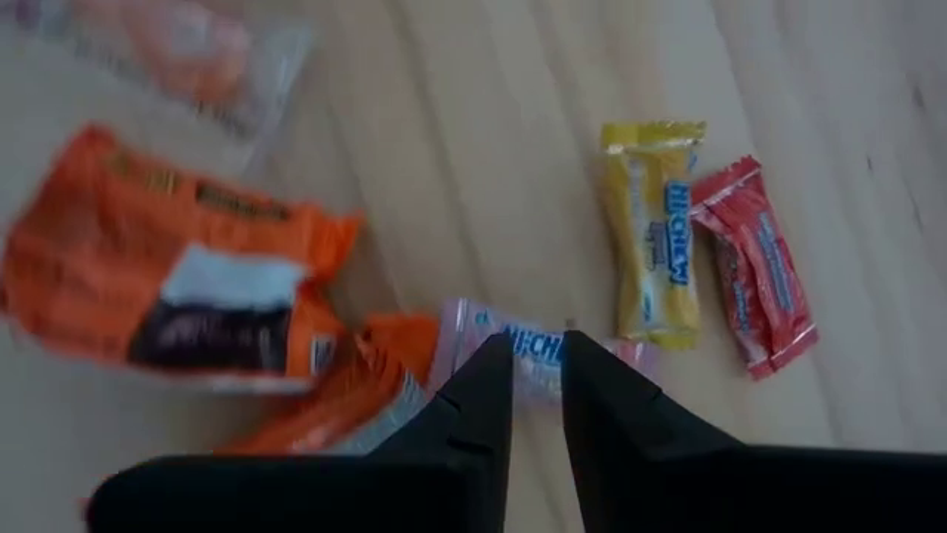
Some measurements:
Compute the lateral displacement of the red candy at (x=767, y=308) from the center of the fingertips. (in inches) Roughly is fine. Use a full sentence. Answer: The horizontal offset in the image from the tool tip to the red candy at (x=767, y=308) is 3 in to the right.
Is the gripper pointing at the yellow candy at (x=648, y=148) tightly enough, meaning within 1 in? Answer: nope
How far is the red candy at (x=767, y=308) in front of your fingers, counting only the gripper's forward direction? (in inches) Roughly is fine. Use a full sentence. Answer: Only counting the approach direction, the red candy at (x=767, y=308) is forward of the fingertip plane by 1 in.
